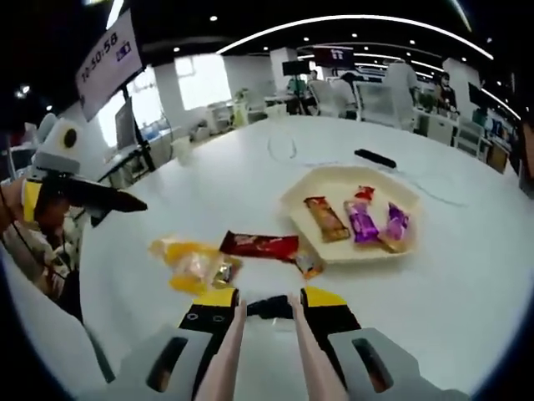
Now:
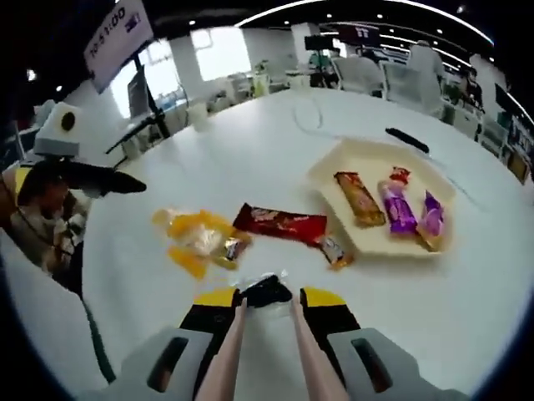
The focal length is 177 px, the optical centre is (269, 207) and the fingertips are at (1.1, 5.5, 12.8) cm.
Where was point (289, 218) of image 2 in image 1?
[266, 240]
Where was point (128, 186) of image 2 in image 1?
[130, 206]
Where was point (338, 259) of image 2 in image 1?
[308, 270]
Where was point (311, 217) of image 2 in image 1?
[284, 238]
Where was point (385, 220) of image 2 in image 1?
[350, 233]
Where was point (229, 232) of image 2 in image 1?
[218, 257]
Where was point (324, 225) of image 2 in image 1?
[297, 244]
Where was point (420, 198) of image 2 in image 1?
[385, 209]
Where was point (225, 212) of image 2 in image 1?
[212, 240]
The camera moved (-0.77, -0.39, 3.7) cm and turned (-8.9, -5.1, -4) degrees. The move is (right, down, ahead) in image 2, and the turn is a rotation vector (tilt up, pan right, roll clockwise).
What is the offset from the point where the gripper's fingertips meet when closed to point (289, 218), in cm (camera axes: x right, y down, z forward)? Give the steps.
Match in image 1: (266, 240)
Lens distortion: small
Corrected for the turn = (266, 240) rotated by (8.9, 5.1, 4) degrees = (280, 212)
Parallax in x = 280 − 289 = -9 px, too small to triangulate
Depth by eye ≈ 18.1 cm
Right of the camera = (x − centre x) × depth ÷ focal length = (289 − 269) × 18.1 ÷ 177 = 2.0 cm
Down from the camera = (y − centre y) × depth ÷ focal length = (218 − 207) × 18.1 ÷ 177 = 1.1 cm
Offset = (right, down, depth) − fingertips = (2.0, 1.1, 18.1) − (1.1, 5.5, 12.8) = (0.9, -4.4, 5.3) cm
Between the fingers? no
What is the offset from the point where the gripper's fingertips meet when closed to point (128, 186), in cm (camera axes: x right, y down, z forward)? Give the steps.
Match in image 1: (130, 206)
Lens distortion: too large to triangulate
Depth by eye ≈ 15.3 cm
Right of the camera ≈ -16.0 cm
Down from the camera ≈ -2.3 cm
Offset = (right, down, depth) − fingertips = (-16.0, -2.3, 15.3) − (1.1, 5.5, 12.8) = (-17.1, -7.8, 2.5) cm
Between the fingers? no
